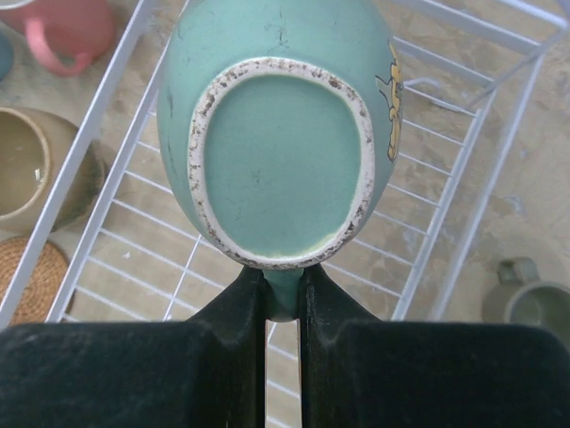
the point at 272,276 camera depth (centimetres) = 11
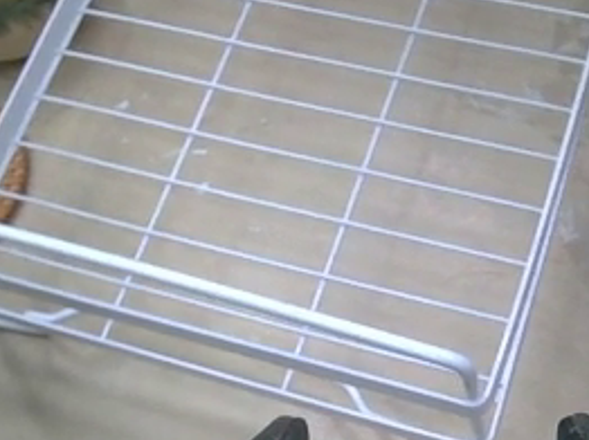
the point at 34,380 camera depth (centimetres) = 44
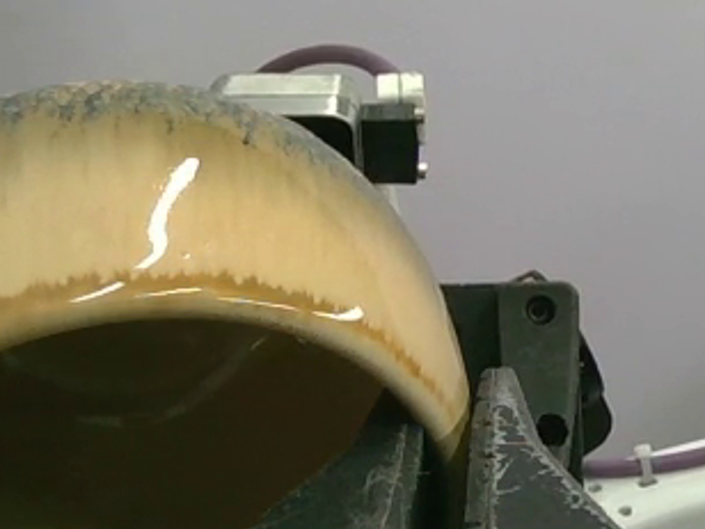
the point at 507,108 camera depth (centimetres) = 66
